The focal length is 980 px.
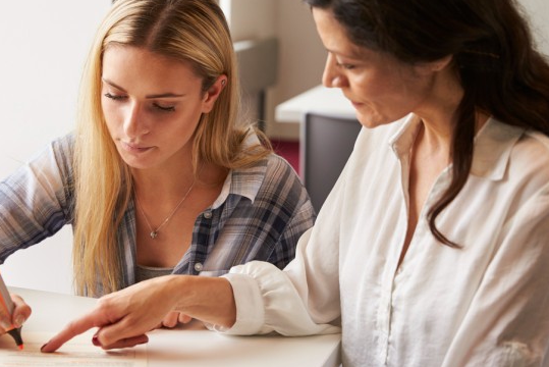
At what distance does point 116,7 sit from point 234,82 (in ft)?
0.82

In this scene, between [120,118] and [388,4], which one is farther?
[120,118]

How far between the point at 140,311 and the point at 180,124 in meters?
0.41

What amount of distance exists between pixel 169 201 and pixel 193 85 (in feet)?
0.80

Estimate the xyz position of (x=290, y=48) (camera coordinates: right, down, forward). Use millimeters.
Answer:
(75, -622, 4549)

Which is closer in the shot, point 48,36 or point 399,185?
point 399,185

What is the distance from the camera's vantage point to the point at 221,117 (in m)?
1.77

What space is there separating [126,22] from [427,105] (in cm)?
58

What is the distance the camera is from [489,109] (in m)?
1.25

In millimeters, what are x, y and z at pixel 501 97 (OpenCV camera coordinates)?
(281, -107, 1229)

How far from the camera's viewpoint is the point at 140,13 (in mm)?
1621

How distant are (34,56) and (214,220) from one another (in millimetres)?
748

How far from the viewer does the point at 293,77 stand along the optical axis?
457 cm

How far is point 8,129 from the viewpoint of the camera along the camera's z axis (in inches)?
89.5

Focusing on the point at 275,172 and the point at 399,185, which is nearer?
the point at 399,185

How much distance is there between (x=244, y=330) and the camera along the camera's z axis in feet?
4.55

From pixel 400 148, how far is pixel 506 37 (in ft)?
0.83

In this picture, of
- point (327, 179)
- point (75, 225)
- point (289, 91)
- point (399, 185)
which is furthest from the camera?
point (289, 91)

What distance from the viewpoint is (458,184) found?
4.08 ft

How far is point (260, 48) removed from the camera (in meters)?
4.13

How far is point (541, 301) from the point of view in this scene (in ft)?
3.81

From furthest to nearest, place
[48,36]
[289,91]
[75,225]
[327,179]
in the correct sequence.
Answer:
[289,91]
[327,179]
[48,36]
[75,225]

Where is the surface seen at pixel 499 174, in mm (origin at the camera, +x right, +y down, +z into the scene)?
(278, -11, 1224)
